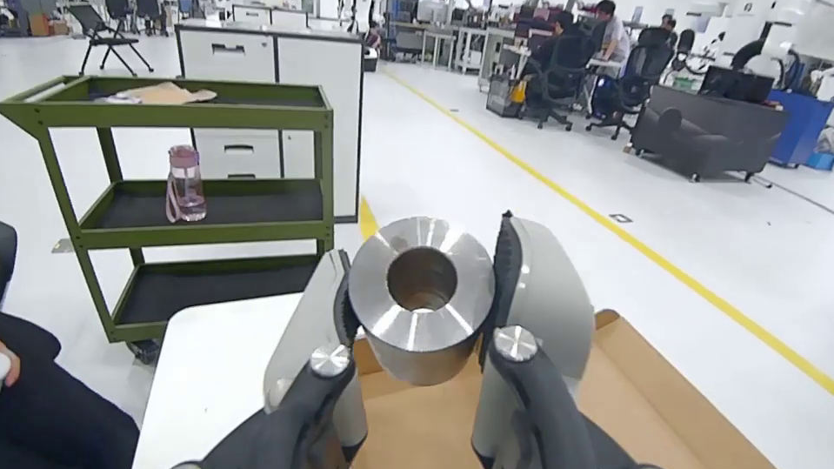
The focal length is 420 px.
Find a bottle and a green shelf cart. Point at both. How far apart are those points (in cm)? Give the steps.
Bottle: at (186, 204), depth ≈ 116.7 cm
Green shelf cart: at (244, 211), depth ≈ 124.6 cm
Offset in the image plane ≈ 13.2 cm
Depth offset = 124.6 - 116.7 = 7.9 cm
Distance = sqrt(offset in the image plane^2 + depth offset^2) = sqrt(13.2^2 + 7.9^2) = 15.4 cm
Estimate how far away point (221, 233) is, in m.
1.09
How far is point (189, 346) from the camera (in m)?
0.56
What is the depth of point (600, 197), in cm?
250.7
